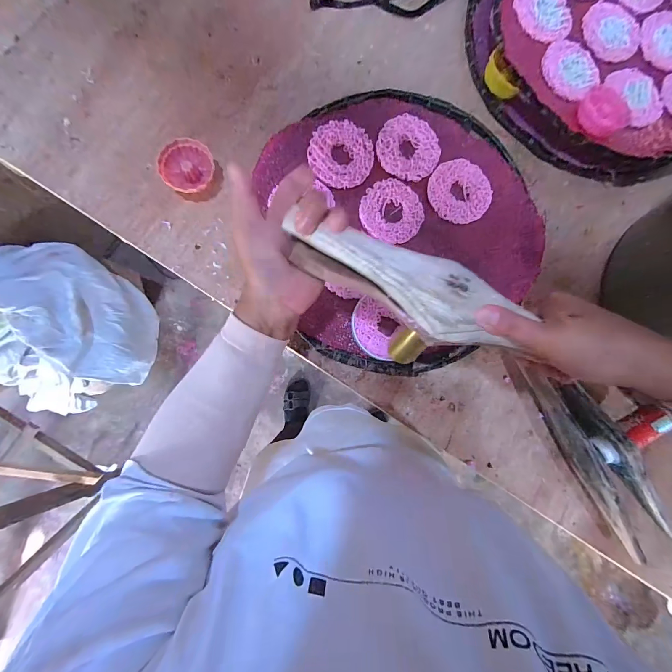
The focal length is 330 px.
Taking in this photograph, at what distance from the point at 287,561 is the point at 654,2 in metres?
0.781

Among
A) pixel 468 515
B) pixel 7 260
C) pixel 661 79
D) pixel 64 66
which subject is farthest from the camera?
pixel 7 260

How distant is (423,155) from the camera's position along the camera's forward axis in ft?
1.389

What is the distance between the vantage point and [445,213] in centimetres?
42.3

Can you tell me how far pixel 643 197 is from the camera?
1.549 feet

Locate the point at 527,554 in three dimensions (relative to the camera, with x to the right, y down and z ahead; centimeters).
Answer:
(13.0, 14.8, 22.7)

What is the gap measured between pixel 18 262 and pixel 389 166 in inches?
40.80

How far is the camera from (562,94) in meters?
0.415

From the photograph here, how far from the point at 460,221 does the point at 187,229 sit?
1.106 feet

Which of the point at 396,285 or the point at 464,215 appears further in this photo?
the point at 464,215

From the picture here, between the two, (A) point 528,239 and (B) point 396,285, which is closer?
(B) point 396,285

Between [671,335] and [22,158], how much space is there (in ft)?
2.495

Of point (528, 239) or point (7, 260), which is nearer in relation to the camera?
point (528, 239)

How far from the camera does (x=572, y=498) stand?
1.393ft

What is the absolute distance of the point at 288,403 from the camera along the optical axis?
49.24 inches

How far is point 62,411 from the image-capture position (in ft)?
3.406

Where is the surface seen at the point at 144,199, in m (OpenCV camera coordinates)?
(-0.227, -0.161, 0.395)

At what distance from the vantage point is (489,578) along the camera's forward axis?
8.33 inches

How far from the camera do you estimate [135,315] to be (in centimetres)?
106.8

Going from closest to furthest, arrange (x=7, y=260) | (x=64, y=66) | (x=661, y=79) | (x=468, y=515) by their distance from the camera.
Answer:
(x=468, y=515), (x=64, y=66), (x=661, y=79), (x=7, y=260)

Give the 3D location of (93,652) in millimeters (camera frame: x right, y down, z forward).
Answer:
(-121, 158, 166)

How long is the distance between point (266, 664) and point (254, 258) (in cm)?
25.3

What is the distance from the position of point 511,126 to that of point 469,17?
16.4 centimetres
